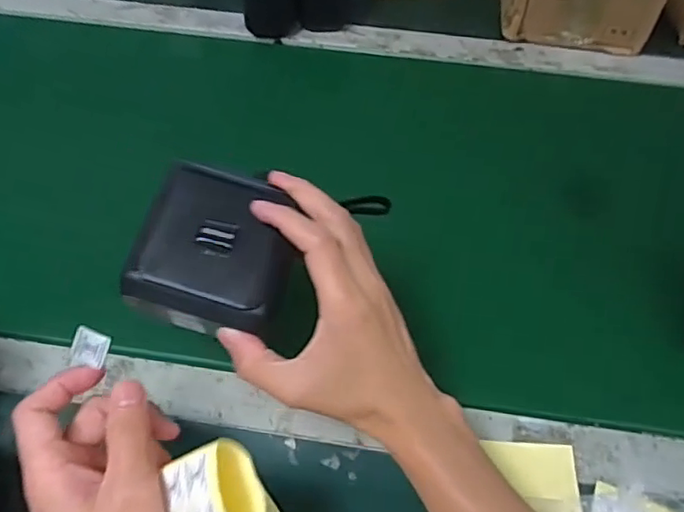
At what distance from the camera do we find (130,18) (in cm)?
67.5

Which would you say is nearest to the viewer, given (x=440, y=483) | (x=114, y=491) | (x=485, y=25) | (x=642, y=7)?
(x=114, y=491)

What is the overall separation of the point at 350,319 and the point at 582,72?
490 mm

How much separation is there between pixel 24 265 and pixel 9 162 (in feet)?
0.646

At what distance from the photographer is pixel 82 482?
293mm

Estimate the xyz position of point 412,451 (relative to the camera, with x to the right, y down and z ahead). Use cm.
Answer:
(3.8, 10.5, 32.9)

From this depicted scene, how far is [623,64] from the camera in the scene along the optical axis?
65.2cm

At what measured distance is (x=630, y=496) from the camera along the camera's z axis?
374 mm

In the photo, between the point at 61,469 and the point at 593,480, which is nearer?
the point at 61,469

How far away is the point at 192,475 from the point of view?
289 mm

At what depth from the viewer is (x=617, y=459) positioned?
16.13 inches

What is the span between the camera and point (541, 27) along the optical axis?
649 mm

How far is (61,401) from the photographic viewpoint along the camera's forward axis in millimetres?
319

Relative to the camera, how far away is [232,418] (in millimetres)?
417

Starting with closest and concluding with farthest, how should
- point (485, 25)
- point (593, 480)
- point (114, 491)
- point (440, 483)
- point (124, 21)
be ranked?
point (114, 491)
point (440, 483)
point (593, 480)
point (124, 21)
point (485, 25)

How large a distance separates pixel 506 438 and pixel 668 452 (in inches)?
4.25

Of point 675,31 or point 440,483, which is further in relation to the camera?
point 675,31

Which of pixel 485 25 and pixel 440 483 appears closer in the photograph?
pixel 440 483

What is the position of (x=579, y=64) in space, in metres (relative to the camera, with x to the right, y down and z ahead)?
(0.263, -0.213, 0.657)

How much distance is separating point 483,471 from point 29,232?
1.057m

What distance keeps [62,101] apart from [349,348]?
954mm

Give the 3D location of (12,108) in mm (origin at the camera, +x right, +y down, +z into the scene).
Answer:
(-585, -263, 1049)

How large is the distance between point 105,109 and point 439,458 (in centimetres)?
98.9
